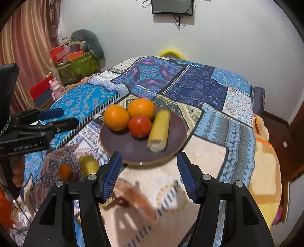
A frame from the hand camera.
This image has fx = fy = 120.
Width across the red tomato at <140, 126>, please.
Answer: ~0.049m
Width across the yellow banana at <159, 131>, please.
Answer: ~0.035m
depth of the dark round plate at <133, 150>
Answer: ~0.230m
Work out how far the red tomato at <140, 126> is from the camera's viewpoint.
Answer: ~0.232m
